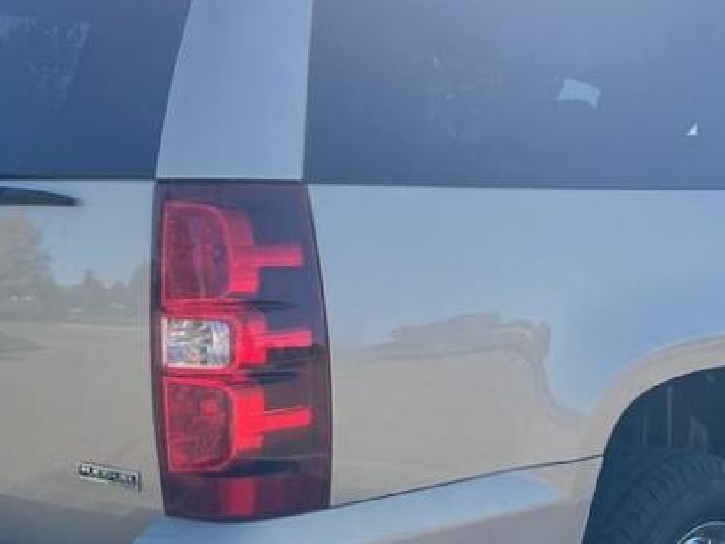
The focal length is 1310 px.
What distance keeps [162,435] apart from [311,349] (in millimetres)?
273

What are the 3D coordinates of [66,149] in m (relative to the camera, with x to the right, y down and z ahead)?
(-0.50, -0.21, 2.27)

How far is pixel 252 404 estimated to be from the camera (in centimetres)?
205

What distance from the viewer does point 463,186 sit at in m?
2.34

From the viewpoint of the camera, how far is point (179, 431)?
2.07 meters

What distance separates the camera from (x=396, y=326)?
2.17 metres

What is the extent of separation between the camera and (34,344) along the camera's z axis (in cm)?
225

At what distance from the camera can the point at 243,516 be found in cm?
204

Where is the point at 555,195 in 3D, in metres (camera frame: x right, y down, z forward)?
(0.37, -0.14, 2.50)

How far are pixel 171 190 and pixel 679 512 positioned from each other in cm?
126

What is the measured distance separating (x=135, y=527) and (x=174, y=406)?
239mm

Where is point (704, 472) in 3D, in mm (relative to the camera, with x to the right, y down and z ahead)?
(736, 430, 2756)

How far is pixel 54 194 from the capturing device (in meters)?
2.23

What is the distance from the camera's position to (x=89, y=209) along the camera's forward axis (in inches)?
85.9

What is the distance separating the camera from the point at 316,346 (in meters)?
2.08
